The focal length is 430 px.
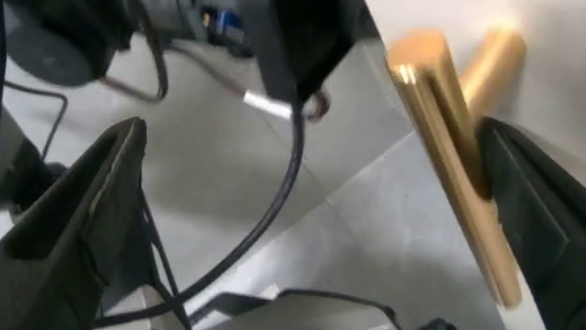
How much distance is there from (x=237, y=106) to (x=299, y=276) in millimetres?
412

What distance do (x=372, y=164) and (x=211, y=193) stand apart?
336mm

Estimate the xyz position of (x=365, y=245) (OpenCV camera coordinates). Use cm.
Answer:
(14.2, 15.8, 85.7)

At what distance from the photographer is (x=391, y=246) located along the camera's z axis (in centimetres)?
82.7

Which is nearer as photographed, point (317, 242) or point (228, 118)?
point (228, 118)

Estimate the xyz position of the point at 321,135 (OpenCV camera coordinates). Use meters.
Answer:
(0.053, -0.054, 0.786)

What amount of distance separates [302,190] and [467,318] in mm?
372

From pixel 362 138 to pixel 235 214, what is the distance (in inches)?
11.45

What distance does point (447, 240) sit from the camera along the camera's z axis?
0.781 meters

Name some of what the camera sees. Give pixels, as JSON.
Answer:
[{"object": "door handle", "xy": [451, 132]}]

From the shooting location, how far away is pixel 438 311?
737 mm

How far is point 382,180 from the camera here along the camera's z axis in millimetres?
892

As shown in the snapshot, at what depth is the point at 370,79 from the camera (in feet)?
2.441

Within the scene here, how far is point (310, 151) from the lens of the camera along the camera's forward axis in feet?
2.652

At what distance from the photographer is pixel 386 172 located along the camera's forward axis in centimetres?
89.3

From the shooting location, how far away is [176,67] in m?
0.606

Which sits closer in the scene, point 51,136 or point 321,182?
point 51,136
